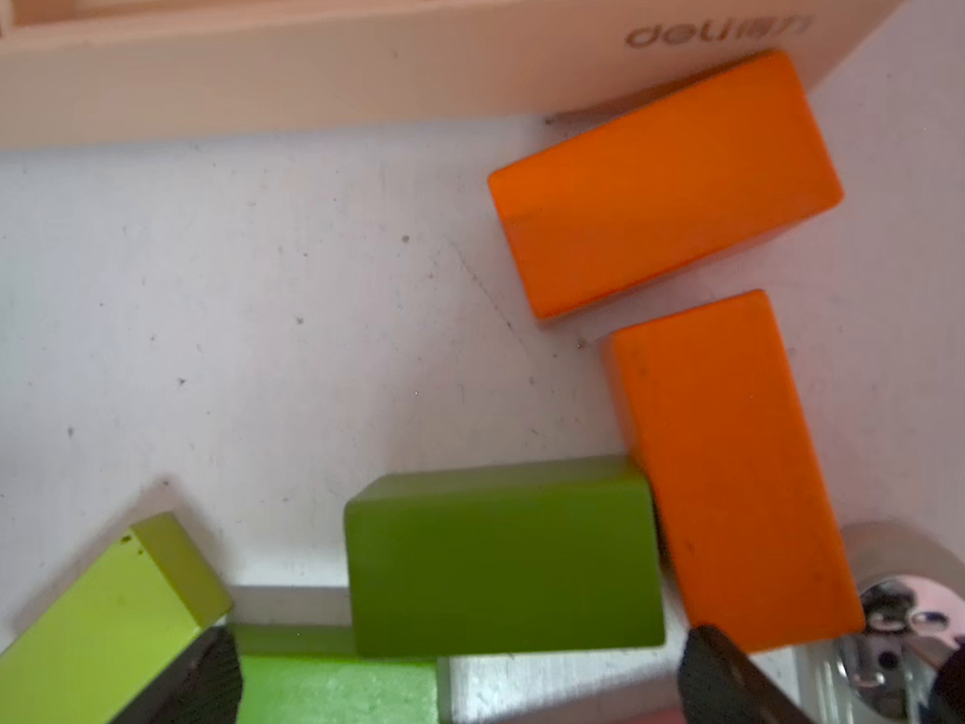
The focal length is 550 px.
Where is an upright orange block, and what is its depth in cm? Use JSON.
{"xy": [732, 472], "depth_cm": 10.4}
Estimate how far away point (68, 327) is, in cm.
15.3
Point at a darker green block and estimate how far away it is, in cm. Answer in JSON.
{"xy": [502, 554], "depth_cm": 10.9}
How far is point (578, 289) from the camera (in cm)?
10.8
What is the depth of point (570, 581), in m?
0.11
